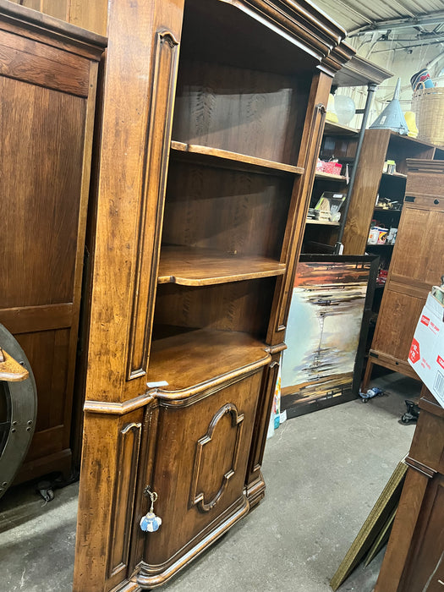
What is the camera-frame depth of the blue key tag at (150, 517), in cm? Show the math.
Edge pixels: (155, 492), (149, 532)
Actual size across the view ≈ 13.4 cm
Apparent size = √((155 - 149)² + (532 - 492)²) = 40 px
Focal length ≈ 420 px
Distance from the camera = focal length · actual size / apparent size = 420 · 13.4 / 40 = 140.7 cm
